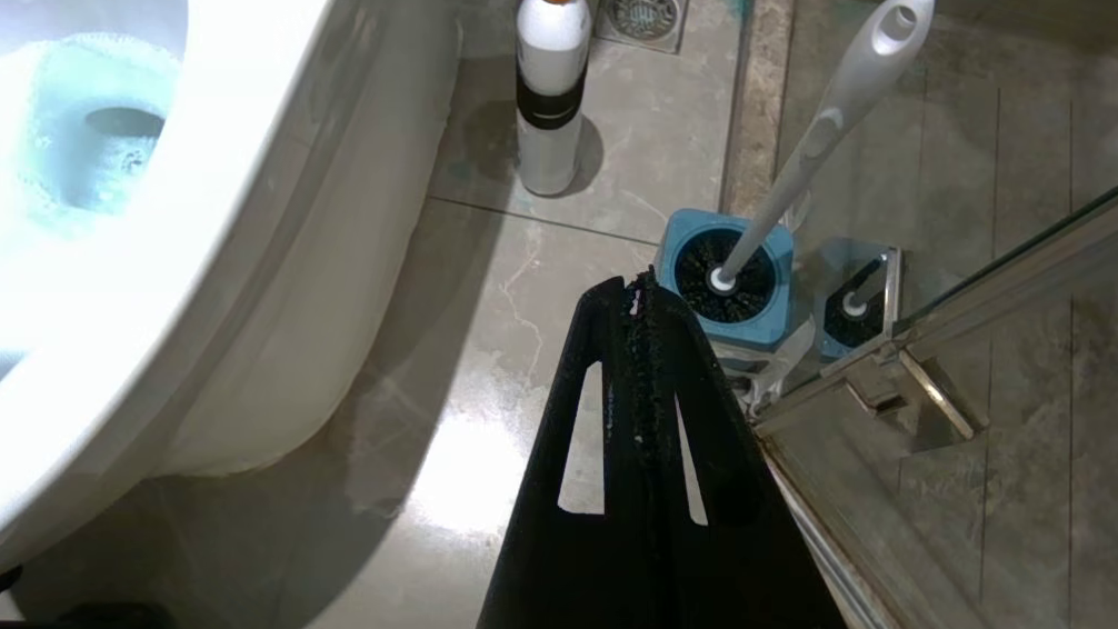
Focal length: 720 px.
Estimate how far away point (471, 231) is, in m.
0.734
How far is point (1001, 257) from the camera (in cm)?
28.9
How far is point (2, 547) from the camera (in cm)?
27.3
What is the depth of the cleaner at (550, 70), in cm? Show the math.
Physical span ≈ 5.4 cm
Edge pixels: (518, 70), (586, 70)
Span in pixels = 586 - 518 = 68 px
Depth = focal length × physical span / span in pixels = 720 × 5.4 / 68 = 57.2 cm
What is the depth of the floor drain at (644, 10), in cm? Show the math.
Physical span ≈ 9.5 cm
Edge pixels: (602, 2), (683, 18)
Span in pixels = √((683 - 602)² + (18 - 2)²) = 83 px
Depth = focal length × physical span / span in pixels = 720 × 9.5 / 83 = 82.4 cm
